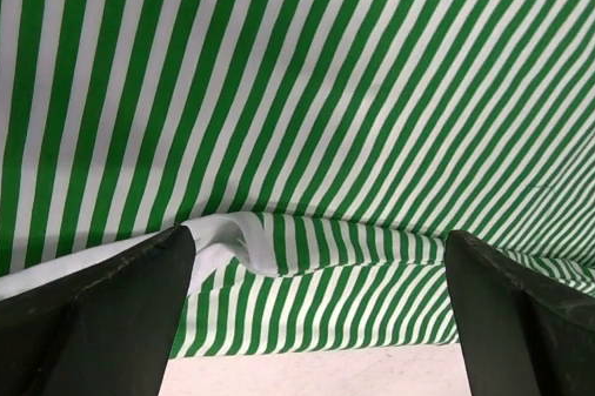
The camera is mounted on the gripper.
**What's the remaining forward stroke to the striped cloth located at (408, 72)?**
2.7 inches more.

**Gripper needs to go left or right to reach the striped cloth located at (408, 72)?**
For the striped cloth located at (408, 72), it's right.

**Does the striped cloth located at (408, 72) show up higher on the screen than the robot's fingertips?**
Yes.

